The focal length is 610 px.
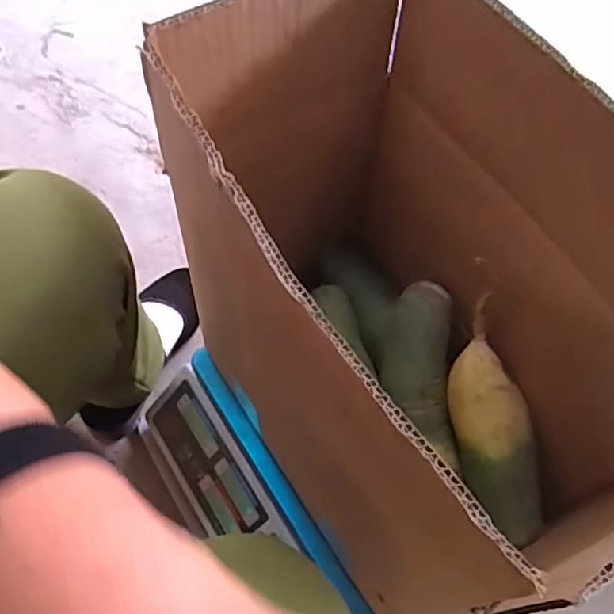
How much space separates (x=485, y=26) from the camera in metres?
0.402

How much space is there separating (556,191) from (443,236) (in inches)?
4.65

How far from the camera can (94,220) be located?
36.6 centimetres

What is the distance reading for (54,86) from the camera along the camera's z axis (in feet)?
3.527

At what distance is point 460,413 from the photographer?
0.486 m

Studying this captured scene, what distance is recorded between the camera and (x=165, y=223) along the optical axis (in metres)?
0.917

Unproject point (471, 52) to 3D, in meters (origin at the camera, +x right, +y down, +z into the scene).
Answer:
(0.101, -0.152, 0.425)

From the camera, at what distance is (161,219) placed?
0.921 metres

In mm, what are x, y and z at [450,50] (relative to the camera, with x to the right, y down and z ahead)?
(91, -160, 443)

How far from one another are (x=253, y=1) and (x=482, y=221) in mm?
213

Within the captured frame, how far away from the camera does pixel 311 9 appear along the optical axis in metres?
0.408

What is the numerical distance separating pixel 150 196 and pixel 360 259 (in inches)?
18.70

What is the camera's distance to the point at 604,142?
358 mm

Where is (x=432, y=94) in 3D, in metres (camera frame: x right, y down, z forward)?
(0.087, -0.143, 0.477)

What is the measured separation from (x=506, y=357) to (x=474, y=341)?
0.092 feet

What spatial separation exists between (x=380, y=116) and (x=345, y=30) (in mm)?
95

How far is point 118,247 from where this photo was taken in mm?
371

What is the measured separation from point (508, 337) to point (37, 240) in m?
0.338
